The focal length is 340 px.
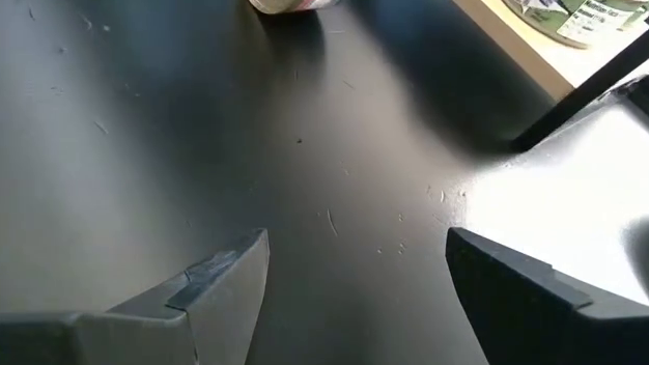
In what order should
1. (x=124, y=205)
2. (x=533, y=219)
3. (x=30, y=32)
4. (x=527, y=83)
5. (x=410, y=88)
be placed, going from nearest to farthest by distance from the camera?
(x=124, y=205), (x=30, y=32), (x=533, y=219), (x=410, y=88), (x=527, y=83)

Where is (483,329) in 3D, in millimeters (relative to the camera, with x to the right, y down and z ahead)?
(41, 38, 86)

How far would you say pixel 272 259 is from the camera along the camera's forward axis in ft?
0.416

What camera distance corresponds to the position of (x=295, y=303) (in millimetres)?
121

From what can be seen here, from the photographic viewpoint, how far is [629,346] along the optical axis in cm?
4.8

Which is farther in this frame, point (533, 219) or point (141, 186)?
point (533, 219)

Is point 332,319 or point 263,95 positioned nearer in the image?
point 332,319

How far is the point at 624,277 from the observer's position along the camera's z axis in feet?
0.588

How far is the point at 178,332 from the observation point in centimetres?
5.5

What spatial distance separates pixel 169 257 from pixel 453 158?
150mm

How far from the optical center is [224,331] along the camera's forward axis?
0.072m

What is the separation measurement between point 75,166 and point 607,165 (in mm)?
312

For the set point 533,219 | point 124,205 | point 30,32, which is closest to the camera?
point 124,205

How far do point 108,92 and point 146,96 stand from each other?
0.58 inches

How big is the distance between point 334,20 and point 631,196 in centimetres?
23.4

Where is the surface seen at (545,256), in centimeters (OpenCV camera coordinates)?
(11.3, 3.8, 17.0)

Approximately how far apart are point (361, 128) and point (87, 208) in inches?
4.92

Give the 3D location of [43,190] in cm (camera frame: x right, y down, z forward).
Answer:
(-9.6, 0.3, 11.6)

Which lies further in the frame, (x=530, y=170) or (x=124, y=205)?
(x=530, y=170)

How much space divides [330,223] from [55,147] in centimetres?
10.7

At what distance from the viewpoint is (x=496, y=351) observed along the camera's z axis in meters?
0.080

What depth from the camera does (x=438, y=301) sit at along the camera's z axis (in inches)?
5.44

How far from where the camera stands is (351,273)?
0.437 ft
